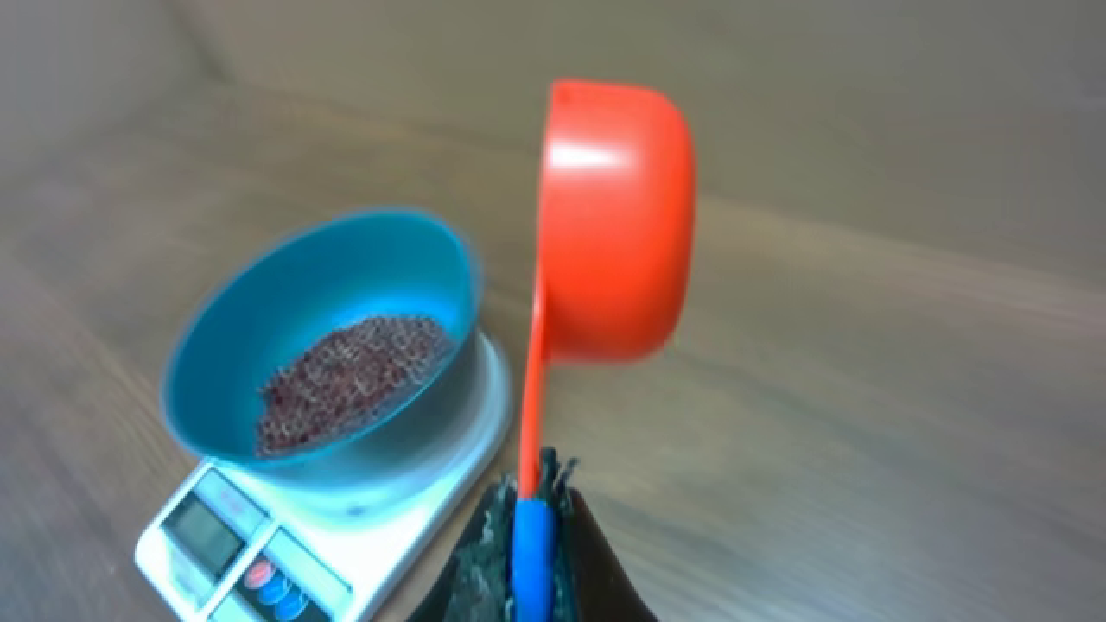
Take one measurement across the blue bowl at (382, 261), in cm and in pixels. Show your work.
Real span ≈ 16.5 cm
Edge pixels: (190, 449), (455, 235)
Span in pixels = sqrt((455 - 190)^2 + (449 - 235)^2) = 341 px
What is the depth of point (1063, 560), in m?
0.241
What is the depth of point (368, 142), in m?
0.640
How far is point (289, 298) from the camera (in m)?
0.353
